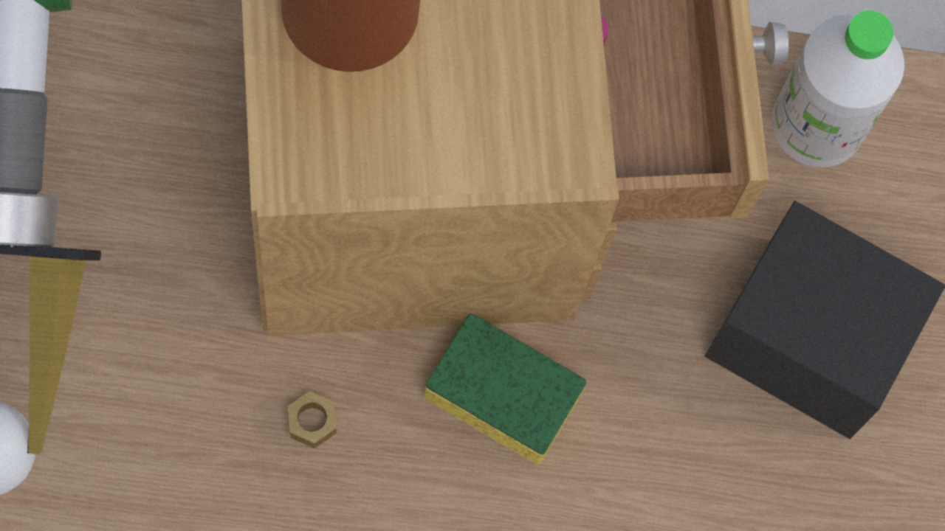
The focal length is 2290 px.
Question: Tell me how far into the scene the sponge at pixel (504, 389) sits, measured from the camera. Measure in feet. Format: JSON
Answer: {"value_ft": 5}

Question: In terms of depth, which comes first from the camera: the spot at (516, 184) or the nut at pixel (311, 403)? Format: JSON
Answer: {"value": "spot at (516, 184)"}

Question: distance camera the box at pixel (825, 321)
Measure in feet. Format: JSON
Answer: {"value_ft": 5}

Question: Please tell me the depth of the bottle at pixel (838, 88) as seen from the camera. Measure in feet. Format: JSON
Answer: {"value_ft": 5}

